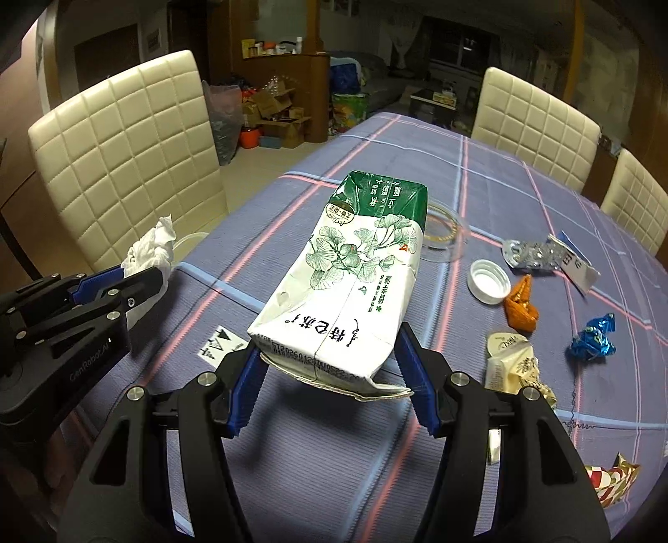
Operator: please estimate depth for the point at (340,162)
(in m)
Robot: 0.321
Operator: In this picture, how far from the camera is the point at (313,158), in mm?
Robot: 329
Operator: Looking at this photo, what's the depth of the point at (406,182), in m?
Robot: 0.126
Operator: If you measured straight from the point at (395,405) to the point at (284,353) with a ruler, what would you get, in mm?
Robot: 85
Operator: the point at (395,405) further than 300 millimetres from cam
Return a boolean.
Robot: false
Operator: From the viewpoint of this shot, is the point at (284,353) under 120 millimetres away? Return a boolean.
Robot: true
